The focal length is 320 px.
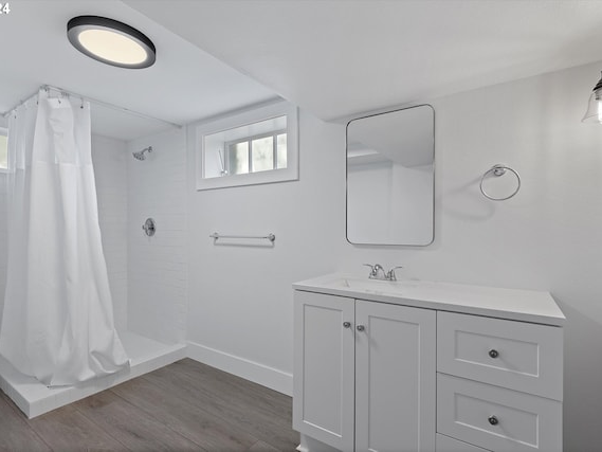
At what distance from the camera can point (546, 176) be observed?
1.57 metres

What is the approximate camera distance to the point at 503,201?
166cm

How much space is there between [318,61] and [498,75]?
2.97 feet

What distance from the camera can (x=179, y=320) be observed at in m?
3.22

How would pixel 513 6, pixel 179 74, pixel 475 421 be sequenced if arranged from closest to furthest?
pixel 513 6, pixel 475 421, pixel 179 74

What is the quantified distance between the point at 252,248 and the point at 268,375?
101 centimetres

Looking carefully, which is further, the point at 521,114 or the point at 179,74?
the point at 179,74

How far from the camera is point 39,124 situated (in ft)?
7.49

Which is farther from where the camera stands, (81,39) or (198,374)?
(198,374)

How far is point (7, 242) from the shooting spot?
2.76 metres

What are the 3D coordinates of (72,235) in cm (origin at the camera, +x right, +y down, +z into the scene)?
(-166, 7, 233)

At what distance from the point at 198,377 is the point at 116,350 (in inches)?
26.6

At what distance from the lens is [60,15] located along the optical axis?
1509mm

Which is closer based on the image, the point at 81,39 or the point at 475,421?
the point at 475,421

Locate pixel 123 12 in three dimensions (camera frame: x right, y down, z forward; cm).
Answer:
(-83, -100, 150)

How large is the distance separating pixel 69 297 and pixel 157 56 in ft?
5.83

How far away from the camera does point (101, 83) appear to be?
225 cm

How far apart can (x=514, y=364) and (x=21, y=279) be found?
311 centimetres

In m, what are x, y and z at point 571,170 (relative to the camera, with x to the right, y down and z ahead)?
(1.28, -0.26, 1.52)

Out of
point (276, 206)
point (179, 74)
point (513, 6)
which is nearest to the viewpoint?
point (513, 6)

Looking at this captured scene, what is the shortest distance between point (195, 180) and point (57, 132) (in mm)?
1099

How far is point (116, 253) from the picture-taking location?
3.65m

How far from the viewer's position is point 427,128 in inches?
73.7
